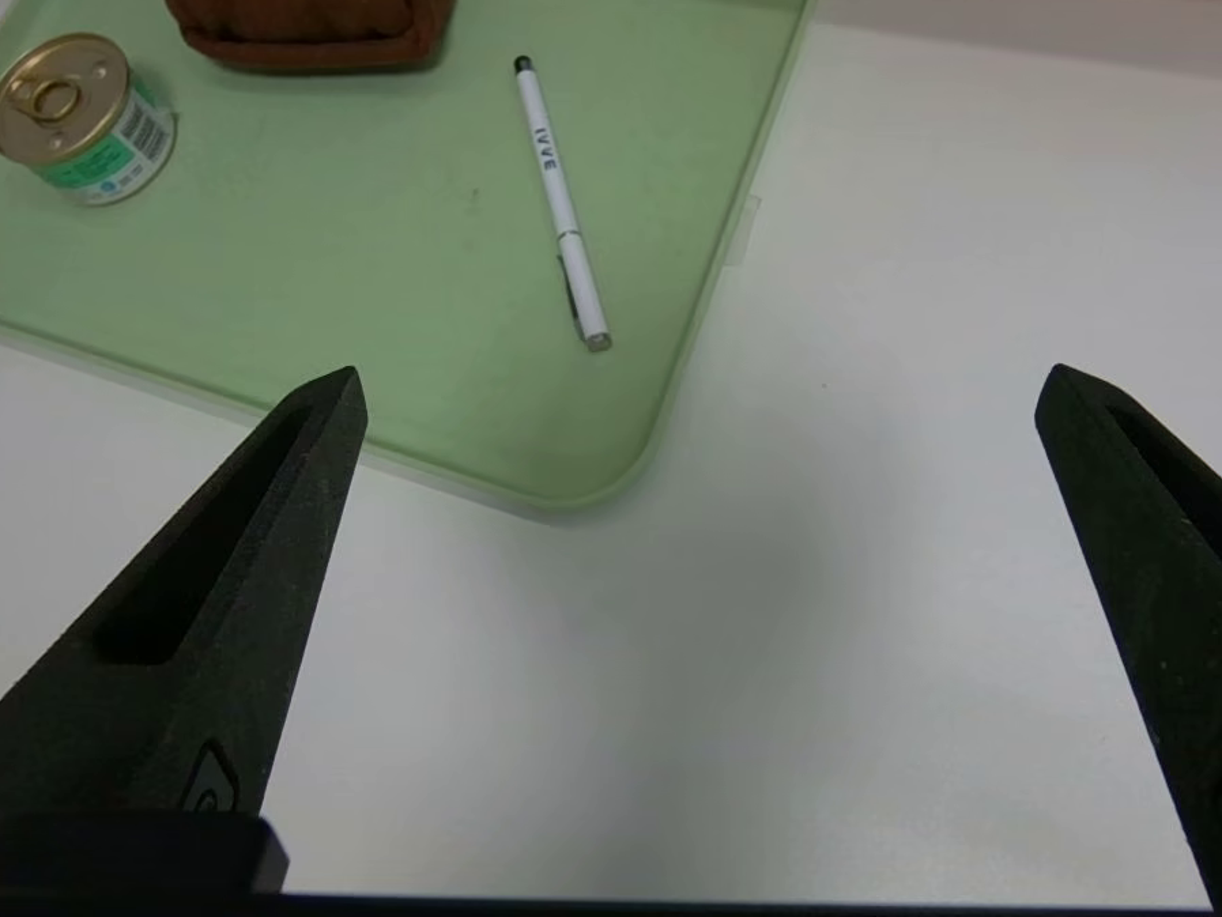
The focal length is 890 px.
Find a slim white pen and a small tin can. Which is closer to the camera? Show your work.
Slim white pen: pixel (576, 261), depth ~ 32.5 cm
Small tin can: pixel (79, 123), depth ~ 36.0 cm
Depths: 32.5 < 36.0
Answer: slim white pen
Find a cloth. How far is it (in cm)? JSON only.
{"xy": [285, 3], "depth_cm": 35.0}
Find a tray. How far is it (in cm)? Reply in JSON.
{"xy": [334, 241], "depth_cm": 35.8}
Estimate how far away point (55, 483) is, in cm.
34.8
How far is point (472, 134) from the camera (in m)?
0.362
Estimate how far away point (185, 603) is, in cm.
8.6
